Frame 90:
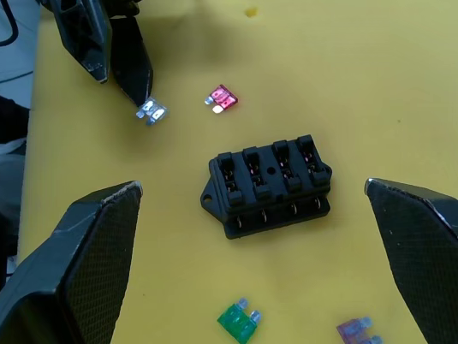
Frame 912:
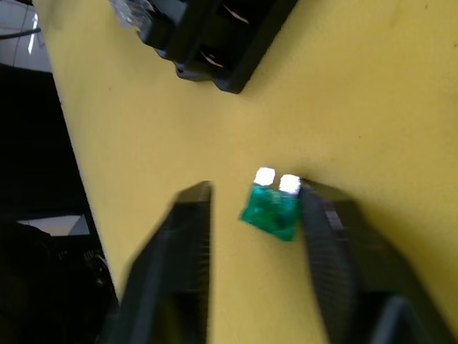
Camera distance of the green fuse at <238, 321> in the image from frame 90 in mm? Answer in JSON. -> {"answer_mm": 175}
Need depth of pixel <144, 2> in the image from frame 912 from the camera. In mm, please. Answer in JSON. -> {"answer_mm": 104}
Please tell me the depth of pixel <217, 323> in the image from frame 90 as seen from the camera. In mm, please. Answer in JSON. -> {"answer_mm": 177}
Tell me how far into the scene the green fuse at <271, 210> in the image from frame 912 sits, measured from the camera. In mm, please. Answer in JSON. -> {"answer_mm": 98}
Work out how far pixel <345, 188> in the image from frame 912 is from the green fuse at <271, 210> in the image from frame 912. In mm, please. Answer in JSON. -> {"answer_mm": 22}
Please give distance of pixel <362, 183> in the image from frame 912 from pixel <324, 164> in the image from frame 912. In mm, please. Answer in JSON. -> {"answer_mm": 12}
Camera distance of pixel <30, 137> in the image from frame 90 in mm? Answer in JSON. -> {"answer_mm": 222}
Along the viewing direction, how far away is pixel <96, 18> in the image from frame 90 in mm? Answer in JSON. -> {"answer_mm": 165}
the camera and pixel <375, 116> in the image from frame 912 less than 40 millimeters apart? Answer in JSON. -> {"answer": false}
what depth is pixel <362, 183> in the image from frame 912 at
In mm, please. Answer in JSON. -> {"answer_mm": 90}
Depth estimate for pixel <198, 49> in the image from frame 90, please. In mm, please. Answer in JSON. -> {"answer_mm": 261}
